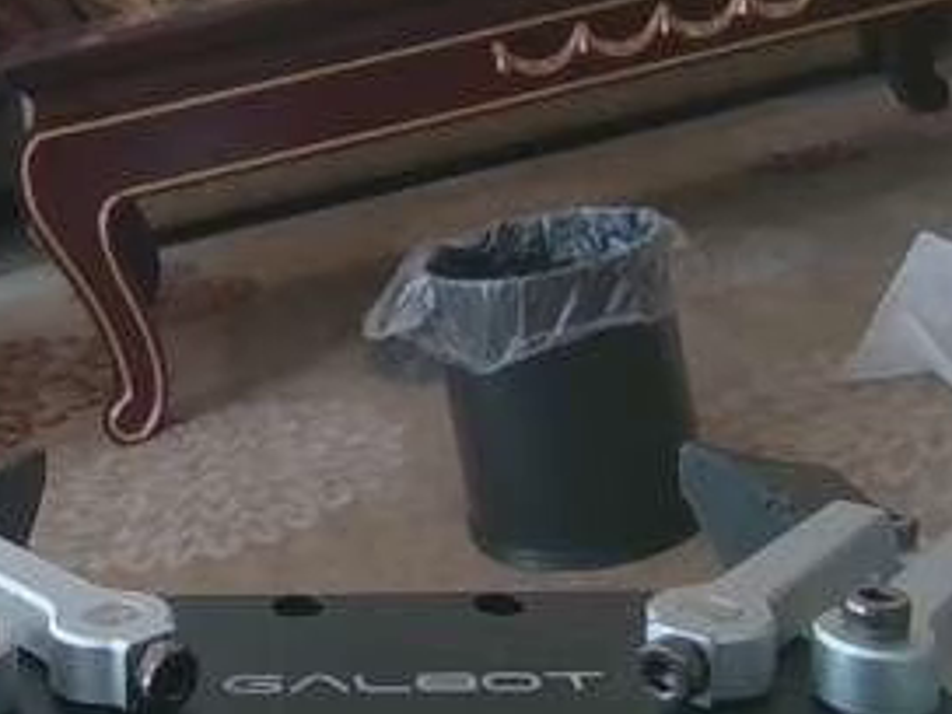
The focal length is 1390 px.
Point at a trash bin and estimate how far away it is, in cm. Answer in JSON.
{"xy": [544, 313], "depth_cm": 113.9}
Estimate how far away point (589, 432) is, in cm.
115.4
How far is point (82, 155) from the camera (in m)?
1.698
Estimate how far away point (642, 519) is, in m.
1.171
